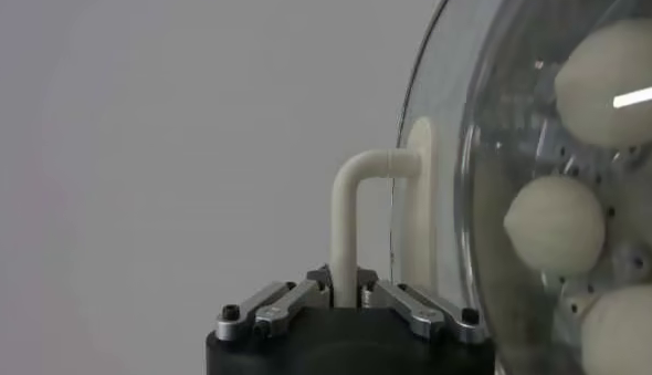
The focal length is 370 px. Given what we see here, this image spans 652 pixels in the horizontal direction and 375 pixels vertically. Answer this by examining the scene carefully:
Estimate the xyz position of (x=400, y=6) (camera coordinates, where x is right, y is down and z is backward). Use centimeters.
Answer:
(11.5, -28.0, -56.3)

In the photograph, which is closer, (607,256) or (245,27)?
(607,256)

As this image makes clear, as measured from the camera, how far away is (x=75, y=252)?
47.3cm

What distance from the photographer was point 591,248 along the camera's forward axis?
24.8 centimetres

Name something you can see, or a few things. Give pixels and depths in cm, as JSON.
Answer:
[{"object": "baozi", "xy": [556, 225], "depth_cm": 25.6}]

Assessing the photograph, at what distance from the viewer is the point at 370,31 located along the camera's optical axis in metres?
0.554

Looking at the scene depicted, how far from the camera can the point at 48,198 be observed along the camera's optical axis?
0.490m

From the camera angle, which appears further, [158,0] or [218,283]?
[158,0]

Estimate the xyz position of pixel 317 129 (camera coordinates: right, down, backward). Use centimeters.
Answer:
(-1.2, -8.3, -52.7)

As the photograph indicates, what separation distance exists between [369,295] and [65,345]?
0.457 m

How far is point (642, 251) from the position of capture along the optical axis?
225mm

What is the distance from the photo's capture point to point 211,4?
1.792 feet

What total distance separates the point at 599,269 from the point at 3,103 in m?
0.711

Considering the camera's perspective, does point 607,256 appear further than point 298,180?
No

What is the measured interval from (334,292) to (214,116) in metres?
0.378

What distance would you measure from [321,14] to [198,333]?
48.6 centimetres

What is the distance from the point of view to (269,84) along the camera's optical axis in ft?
1.741

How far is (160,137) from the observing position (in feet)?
1.656
